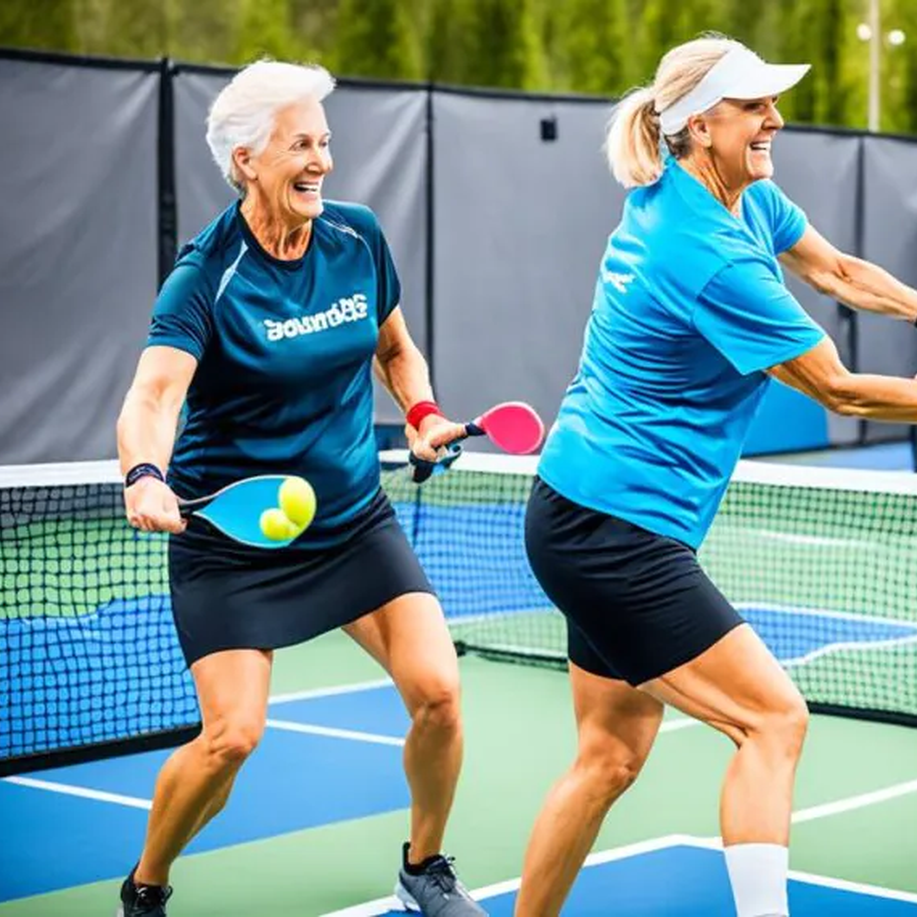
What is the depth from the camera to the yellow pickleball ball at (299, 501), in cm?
427.3
